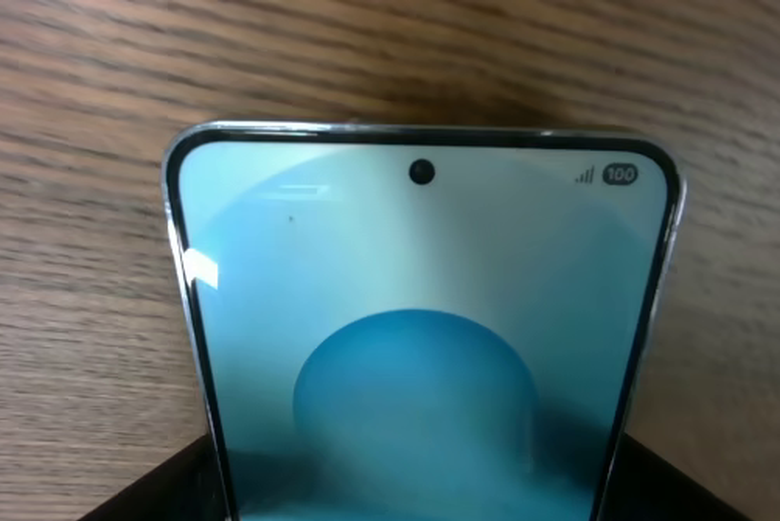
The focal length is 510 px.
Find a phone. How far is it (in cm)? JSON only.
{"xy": [421, 265], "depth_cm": 6.7}
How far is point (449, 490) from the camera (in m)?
0.08
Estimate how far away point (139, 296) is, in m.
0.08
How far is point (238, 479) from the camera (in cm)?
8.3
